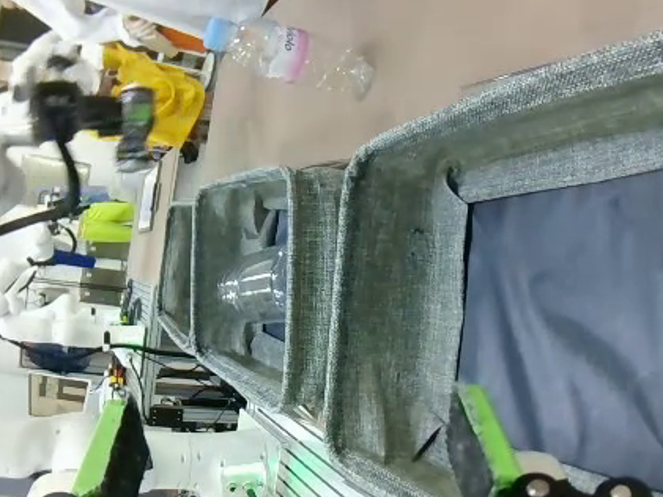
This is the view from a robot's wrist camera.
The camera sees the spot at pixel (618, 334) at a depth of 276 mm.
The distance from the camera to the spot at pixel (251, 461) exceeds that to the spot at pixel (356, 143) by 402 mm.
The additional distance from the camera to the spot at pixel (167, 417), beyond the spot at pixel (307, 60), is 1782 mm.
Of the spot at pixel (624, 320) and the spot at pixel (396, 16), the shallower in depth is the spot at pixel (624, 320).
Taking depth into account, the spot at pixel (251, 461) and the spot at pixel (396, 16) are 793 mm apart.
The actual distance between the spot at pixel (167, 417) and the spot at pixel (618, 334) is close to 2316 mm.
